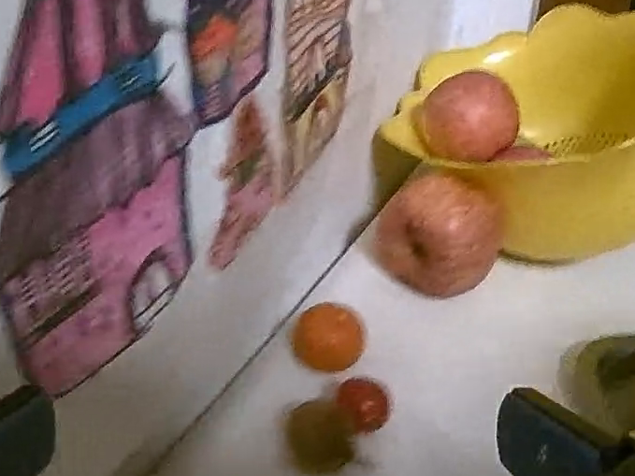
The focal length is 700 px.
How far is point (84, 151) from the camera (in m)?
0.169
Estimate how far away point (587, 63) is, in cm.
45.9
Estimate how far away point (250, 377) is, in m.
0.308
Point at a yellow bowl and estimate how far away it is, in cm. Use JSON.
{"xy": [610, 93], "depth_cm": 45.5}
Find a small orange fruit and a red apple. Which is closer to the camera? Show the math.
Small orange fruit: at (329, 334), depth ≈ 30.8 cm
Red apple: at (439, 237), depth ≈ 35.1 cm
Compare the depths: 30.8 < 35.1
Closer to the camera: small orange fruit
